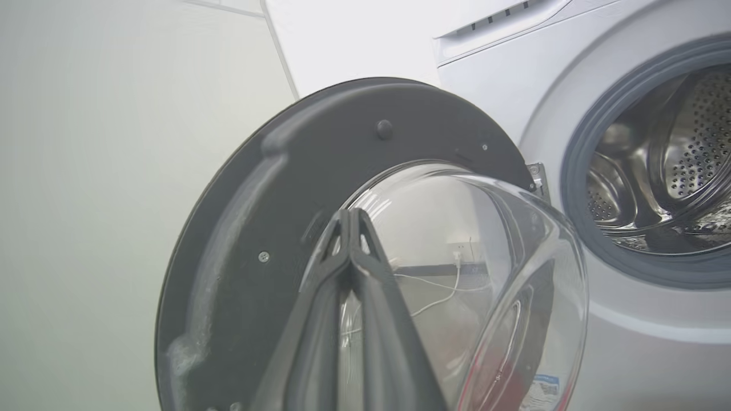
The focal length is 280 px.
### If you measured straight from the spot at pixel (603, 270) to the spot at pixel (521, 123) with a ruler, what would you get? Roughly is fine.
27 cm

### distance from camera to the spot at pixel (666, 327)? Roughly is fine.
40 cm

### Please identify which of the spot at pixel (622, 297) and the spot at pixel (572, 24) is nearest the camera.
The spot at pixel (572, 24)

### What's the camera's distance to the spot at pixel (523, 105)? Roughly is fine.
39 cm

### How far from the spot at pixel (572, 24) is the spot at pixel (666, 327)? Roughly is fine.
47 cm

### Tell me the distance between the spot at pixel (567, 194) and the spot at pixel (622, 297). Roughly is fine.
19 cm

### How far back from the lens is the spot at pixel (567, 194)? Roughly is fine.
41 cm

